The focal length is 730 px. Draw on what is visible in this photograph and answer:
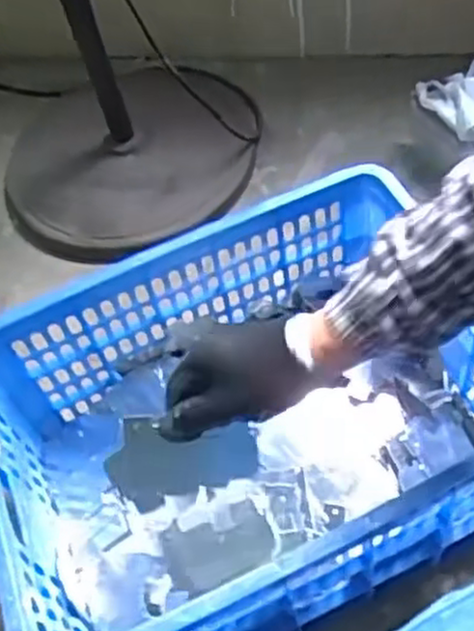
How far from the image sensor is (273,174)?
1.114 meters

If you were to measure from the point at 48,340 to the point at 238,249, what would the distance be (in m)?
0.221

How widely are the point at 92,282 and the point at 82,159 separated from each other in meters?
0.434

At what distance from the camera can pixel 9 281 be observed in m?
1.051

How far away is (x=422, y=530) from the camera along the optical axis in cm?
67.0

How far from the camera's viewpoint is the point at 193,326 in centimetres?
85.0

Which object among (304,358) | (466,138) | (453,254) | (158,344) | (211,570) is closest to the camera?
(453,254)

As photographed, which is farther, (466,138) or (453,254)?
(466,138)

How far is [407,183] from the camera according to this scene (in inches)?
40.47

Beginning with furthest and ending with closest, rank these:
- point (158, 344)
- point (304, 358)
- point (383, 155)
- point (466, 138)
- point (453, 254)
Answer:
point (383, 155) → point (466, 138) → point (158, 344) → point (304, 358) → point (453, 254)

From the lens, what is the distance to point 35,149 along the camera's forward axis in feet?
3.808

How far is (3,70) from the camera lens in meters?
1.245

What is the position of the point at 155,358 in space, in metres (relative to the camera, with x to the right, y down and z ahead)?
(-0.096, 0.050, 0.868)

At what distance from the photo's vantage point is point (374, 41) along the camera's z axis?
118.5 centimetres

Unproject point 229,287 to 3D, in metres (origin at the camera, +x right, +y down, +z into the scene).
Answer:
(-0.009, -0.033, 0.829)

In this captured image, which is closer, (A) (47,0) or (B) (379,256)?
(B) (379,256)

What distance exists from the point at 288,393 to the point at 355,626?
0.361 meters

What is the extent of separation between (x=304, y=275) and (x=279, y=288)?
34 mm

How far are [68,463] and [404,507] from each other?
1.343 ft

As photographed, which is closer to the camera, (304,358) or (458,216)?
(458,216)

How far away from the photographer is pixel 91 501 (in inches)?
31.42

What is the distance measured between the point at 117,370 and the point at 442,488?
40.0 cm

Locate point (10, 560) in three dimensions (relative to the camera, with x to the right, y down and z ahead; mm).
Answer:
(-182, 195, 599)
